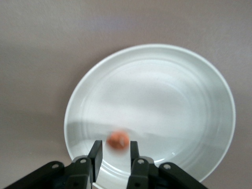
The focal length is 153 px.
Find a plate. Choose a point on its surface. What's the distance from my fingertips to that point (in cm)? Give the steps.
Where the fingertips would meet: at (116, 150), depth ≈ 16.4 cm
Plate: at (165, 98), depth ≈ 18.7 cm
Ahead = object depth - fingertip depth = 18.7 - 16.4 = 2.3 cm
Right of the fingertips ≈ 5.8 cm
Down from the fingertips ≈ -5.5 cm
Distance = sqrt(ahead^2 + right^2 + down^2) = sqrt(2.3^2 + 5.8^2 + (-5.5)^2) = 8.3 cm
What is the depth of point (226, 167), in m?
0.23
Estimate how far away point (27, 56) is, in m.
0.17
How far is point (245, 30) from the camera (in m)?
0.18
